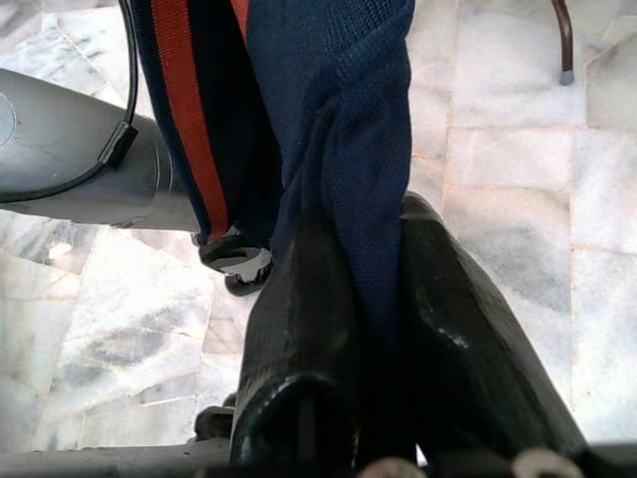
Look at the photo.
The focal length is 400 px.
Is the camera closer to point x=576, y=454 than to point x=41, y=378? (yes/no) Yes.
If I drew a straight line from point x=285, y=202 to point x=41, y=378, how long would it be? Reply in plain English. The distance from point x=285, y=202 to point x=41, y=378 is 42.7 inches.
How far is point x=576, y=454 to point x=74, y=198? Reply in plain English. distance from point x=576, y=454 to point x=74, y=198 is roughly 10.3 inches
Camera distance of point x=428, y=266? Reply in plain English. From the look of it, point x=428, y=266 is 2.4 inches from the camera.
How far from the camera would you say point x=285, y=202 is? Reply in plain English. Seen from the camera, point x=285, y=202 lies at a depth of 3.7 inches.
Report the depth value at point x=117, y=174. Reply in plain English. Seen from the camera, point x=117, y=174 lies at a depth of 9.7 inches.
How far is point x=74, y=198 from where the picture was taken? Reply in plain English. Point x=74, y=198 is at a depth of 9.3 inches.
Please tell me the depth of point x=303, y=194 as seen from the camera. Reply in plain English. Measured from the camera, point x=303, y=194 is 3.1 inches away.
